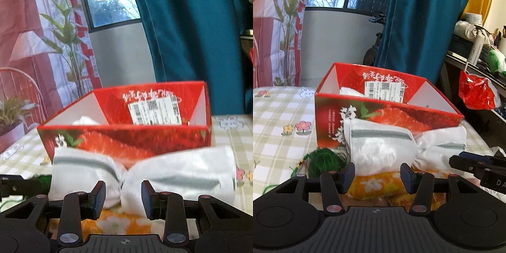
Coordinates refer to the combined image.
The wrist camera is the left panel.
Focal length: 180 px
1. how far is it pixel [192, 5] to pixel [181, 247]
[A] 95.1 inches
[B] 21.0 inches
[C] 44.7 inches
B
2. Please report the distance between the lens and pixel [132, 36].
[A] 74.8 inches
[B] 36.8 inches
A
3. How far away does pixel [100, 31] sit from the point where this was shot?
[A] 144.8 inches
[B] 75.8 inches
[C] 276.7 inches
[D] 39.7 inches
B
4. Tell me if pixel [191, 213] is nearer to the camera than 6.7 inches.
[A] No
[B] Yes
B
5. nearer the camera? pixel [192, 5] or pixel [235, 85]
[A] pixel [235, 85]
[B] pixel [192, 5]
B
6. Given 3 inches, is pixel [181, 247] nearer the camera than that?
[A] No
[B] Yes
B
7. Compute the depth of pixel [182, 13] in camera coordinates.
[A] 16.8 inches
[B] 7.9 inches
A
